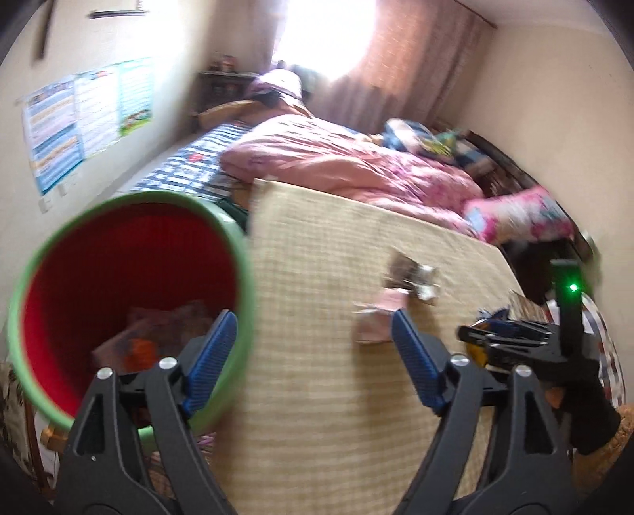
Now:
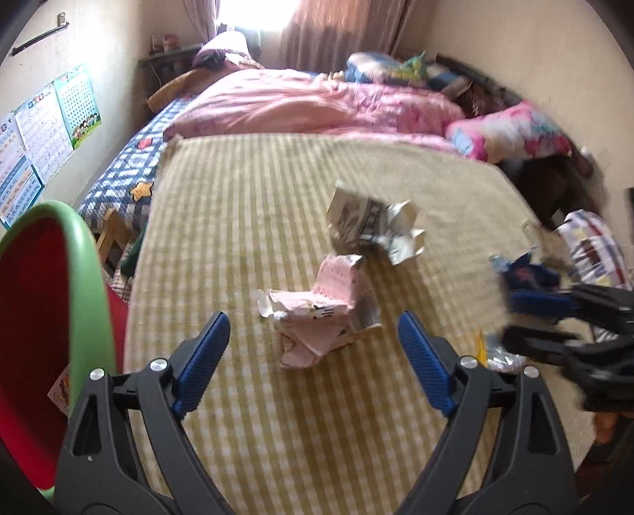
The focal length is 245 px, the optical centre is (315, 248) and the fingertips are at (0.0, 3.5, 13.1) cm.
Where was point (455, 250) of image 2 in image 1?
[455, 302]
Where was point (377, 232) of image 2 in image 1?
[413, 280]
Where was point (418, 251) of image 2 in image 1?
[436, 295]
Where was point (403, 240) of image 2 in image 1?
[427, 287]
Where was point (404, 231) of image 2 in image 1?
[428, 283]
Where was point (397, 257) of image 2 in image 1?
[423, 296]
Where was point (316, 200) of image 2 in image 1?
[377, 255]
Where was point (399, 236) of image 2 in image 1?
[425, 285]
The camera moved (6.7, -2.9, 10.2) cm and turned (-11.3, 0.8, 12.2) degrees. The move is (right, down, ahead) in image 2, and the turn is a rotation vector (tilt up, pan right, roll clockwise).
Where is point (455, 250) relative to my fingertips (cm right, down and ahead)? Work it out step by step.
Match in image 1: (455, 302)
Lens distortion: too large to triangulate
Depth: about 20.6 cm
Right of the camera: about 13.3 cm
Down from the camera: about 0.2 cm
From the fingertips = (right, down, depth) - fingertips = (13.3, 0.2, 20.6) - (0.0, 3.5, 13.1) = (13.3, -3.3, 7.5) cm
Would the fingertips close on that exact spot? no
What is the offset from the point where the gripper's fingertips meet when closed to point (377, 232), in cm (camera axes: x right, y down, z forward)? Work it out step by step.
Match in image 1: (413, 280)
Lens distortion: too large to triangulate
Depth: about 16.9 cm
Right of the camera = (x - centre x) * depth / focal length = (377 - 315) * 16.9 / 245 = 4.3 cm
Down from the camera = (y - centre y) * depth / focal length = (232 - 248) * 16.9 / 245 = -1.1 cm
From the fingertips = (right, down, depth) - fingertips = (4.3, -1.1, 16.9) - (0.0, 3.5, 13.1) = (4.3, -4.6, 3.8) cm
Would the fingertips close on that exact spot? no
